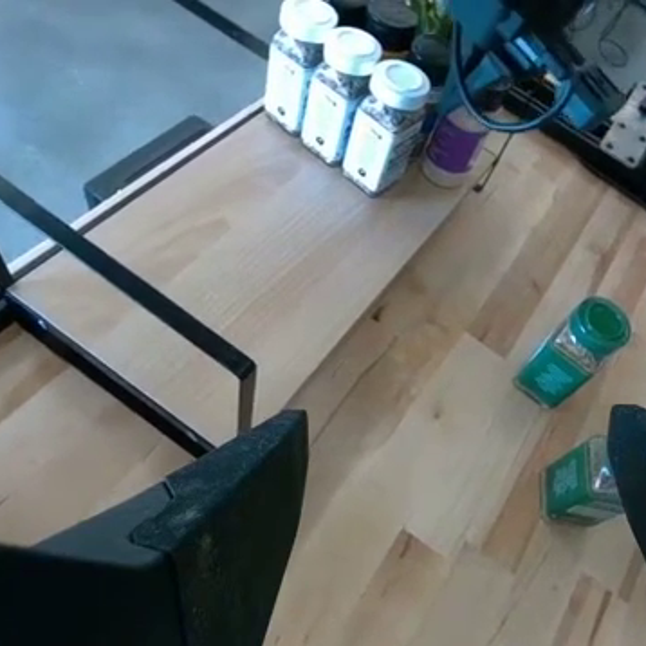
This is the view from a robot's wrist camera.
> Seen from the reverse side of a transparent slide of this photo, which side of the purple label at <453, 147> is the dark-lidded spice jar at <594, 332> on: left or right?
[A] right
[B] left
[B]
> Would turning the camera to the left make the purple label at <453, 147> drift toward the edge of the frame?
[A] no
[B] yes
[B]
> With y measured upward from the image's bottom edge, is the y of the dark-lidded spice jar at <594, 332> greater than the y of the purple label at <453, 147>?
[A] yes
[B] no
[B]
> Splitting the photo down the middle, which half would be wrong to throw away if the dark-lidded spice jar at <594, 332> is needed, left or right?
[A] right
[B] left
[A]
